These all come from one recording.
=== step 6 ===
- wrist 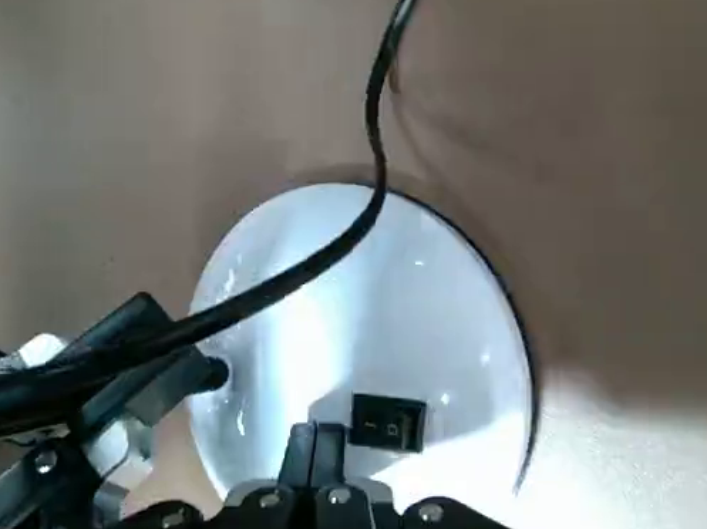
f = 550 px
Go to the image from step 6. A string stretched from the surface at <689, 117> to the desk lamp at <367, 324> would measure 0.111m.
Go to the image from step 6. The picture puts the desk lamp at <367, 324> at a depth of 0.184m.
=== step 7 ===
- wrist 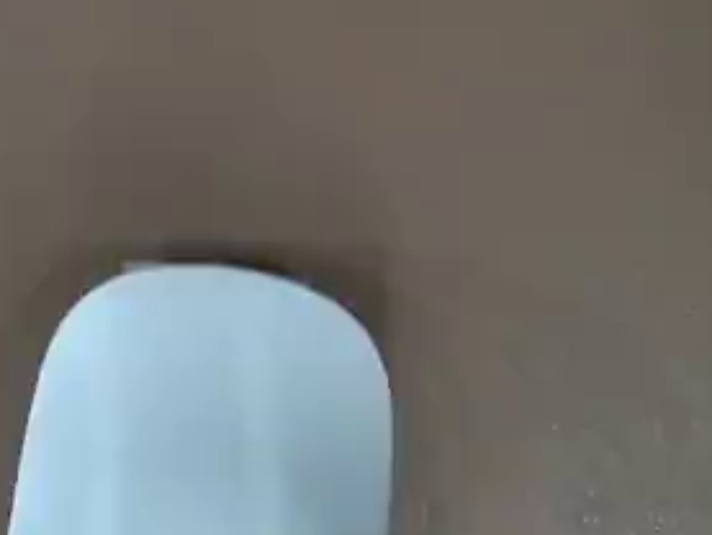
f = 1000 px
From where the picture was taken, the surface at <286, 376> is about 0.158m away.
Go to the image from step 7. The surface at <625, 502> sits 0.180m from the camera.
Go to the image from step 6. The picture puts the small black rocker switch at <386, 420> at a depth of 0.178m.
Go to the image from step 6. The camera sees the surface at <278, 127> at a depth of 0.219m.
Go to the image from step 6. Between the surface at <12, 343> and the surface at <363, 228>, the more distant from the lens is the surface at <12, 343>.
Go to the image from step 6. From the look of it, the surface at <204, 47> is 0.241m from the camera.
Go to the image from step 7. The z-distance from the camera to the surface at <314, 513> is 0.158m.
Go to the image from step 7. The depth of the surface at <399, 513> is 0.174m.
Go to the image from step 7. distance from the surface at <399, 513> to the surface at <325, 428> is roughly 0.025m
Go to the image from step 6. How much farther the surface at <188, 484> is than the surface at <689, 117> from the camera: 0.097m.
